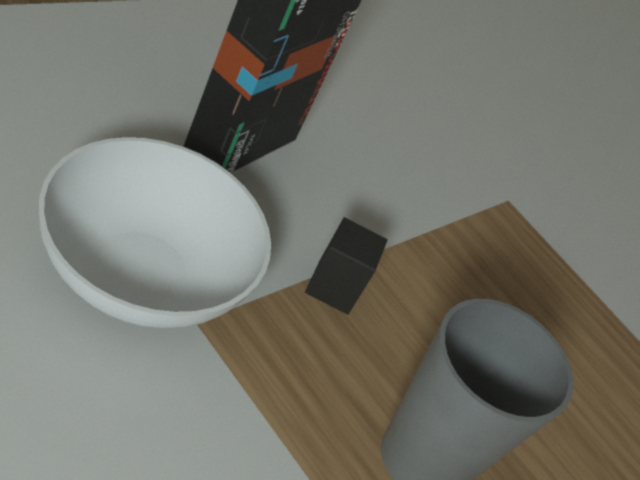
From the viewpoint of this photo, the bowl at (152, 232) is 27 in away.
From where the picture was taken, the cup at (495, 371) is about 25 in away.
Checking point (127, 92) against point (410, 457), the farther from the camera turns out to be point (127, 92).
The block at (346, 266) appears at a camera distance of 27 in.
